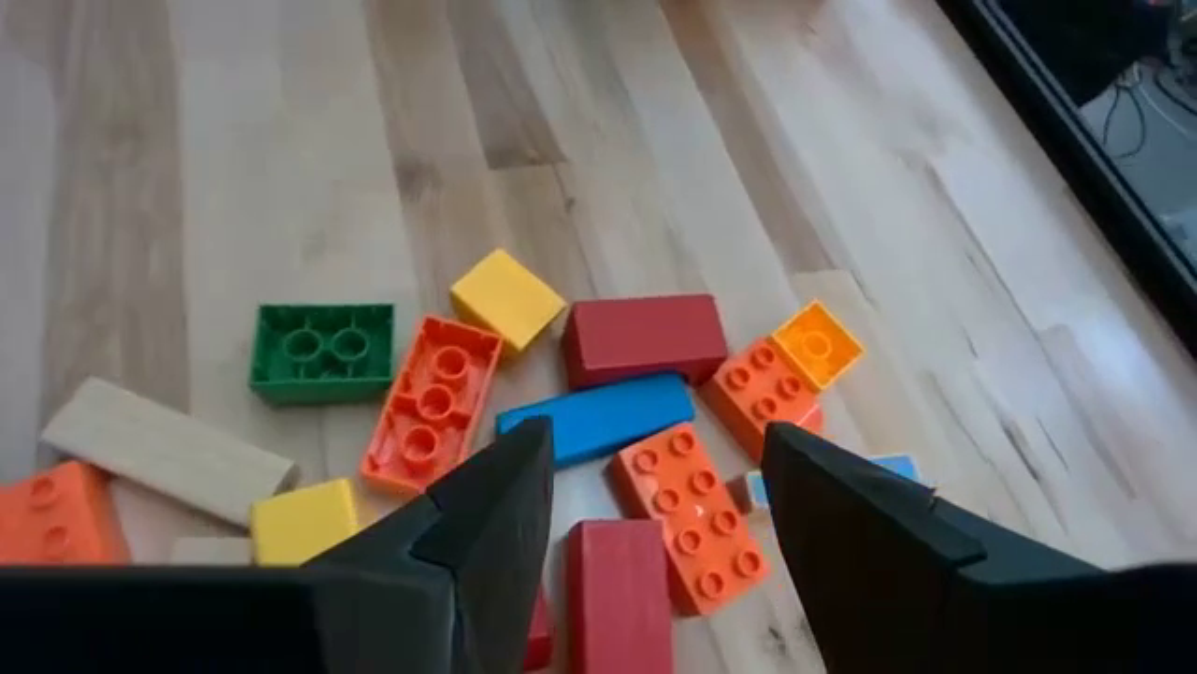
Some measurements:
**Question:** Which way would a fan aimed from the green block seen at (322, 345) at the blue block seen at (608, 414) push the air, left or right as seen by the camera?
**Answer:** Right.

**Question:** Leave the rightmost of the two items and take the other. Which one gets taken, the green block seen at (322, 345) or the blue block seen at (608, 414)?
**Answer:** The green block.

**Question:** Ranking the objects by how close they appear to the image's bottom edge, closest first, does the blue block seen at (608, 414) rank above the yellow block seen at (505, 300)?
**Answer:** Yes.

